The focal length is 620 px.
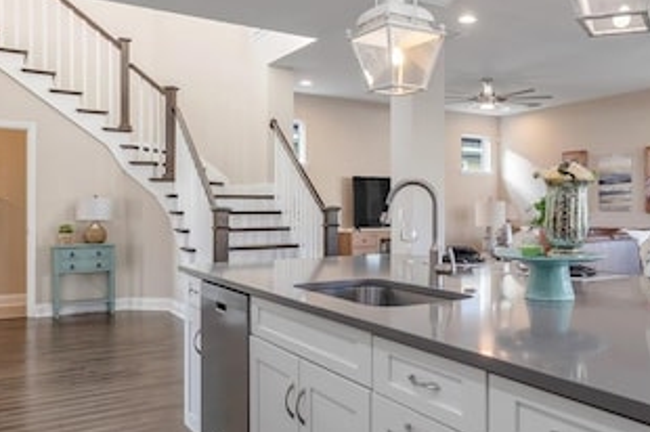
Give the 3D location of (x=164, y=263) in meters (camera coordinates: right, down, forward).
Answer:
(-1.78, 0.55, 7.71)

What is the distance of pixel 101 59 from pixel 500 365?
737cm

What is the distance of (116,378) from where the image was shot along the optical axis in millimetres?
4710

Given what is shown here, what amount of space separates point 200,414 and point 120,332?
3567 millimetres

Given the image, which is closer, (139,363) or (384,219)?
(384,219)

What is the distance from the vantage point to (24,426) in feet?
12.4

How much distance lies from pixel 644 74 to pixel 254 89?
15.9 ft

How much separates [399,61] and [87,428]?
2.59 meters

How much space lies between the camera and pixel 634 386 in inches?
37.8

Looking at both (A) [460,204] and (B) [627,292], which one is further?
(A) [460,204]

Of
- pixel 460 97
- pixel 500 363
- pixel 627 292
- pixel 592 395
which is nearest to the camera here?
pixel 592 395

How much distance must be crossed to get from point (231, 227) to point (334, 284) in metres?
4.17

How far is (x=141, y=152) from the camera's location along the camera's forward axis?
7.41 m

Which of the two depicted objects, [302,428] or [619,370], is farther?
[302,428]

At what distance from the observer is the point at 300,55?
700cm

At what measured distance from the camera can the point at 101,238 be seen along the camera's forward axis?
7640 millimetres

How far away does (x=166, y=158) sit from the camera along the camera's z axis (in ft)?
22.9

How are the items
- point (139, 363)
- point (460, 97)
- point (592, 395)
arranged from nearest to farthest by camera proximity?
point (592, 395) < point (139, 363) < point (460, 97)

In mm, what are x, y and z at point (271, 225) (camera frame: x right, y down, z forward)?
(-522, 103, 6971)

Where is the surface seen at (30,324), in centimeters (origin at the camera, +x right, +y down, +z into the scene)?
(-291, 111, 704)

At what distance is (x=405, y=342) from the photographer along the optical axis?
4.89ft

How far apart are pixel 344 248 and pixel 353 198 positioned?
1.12m

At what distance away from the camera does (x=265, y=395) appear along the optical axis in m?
2.34
